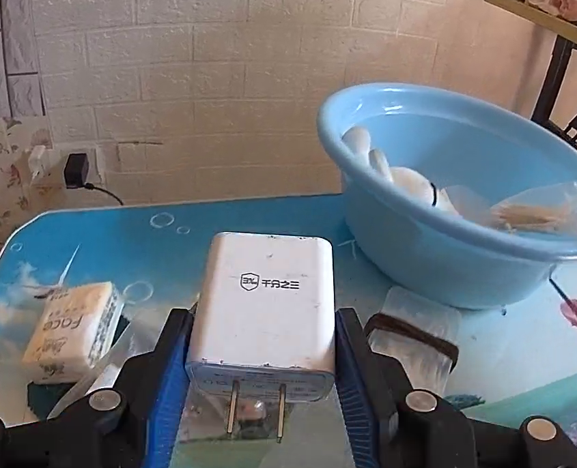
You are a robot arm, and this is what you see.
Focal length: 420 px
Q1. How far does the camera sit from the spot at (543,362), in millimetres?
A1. About 249 mm.

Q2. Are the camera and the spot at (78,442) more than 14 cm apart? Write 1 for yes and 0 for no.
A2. 0

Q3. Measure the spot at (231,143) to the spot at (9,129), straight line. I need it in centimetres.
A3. About 47.0 cm.

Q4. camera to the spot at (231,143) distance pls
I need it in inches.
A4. About 32.4 in.

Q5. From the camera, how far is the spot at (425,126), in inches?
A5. About 15.4 in.

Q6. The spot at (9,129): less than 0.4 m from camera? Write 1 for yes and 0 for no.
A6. 0

